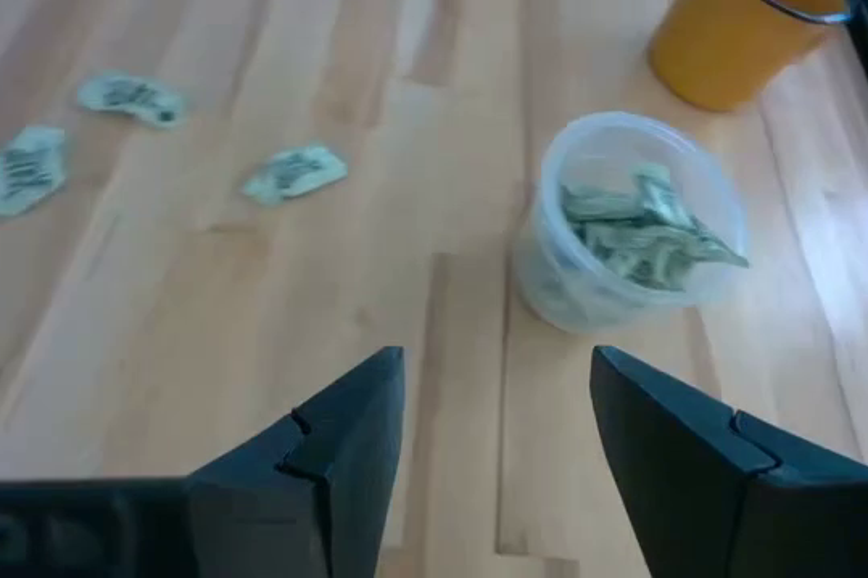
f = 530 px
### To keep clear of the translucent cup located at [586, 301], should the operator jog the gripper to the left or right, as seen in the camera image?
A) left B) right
A)

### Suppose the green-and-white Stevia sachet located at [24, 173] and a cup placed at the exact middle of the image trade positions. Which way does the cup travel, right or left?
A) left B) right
A)

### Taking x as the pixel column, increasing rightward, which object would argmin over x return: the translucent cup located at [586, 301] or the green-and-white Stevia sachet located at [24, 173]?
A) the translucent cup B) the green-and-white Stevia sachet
B)

